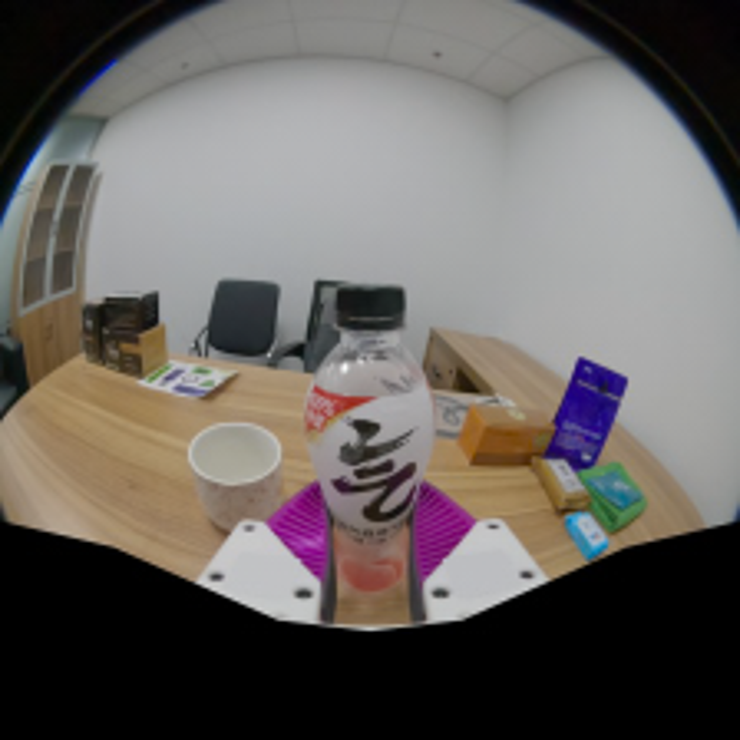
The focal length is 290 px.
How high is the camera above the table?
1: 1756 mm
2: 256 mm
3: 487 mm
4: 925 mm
2
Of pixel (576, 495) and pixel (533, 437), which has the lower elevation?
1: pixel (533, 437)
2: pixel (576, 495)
2
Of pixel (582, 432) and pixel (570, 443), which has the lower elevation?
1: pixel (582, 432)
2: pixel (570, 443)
2
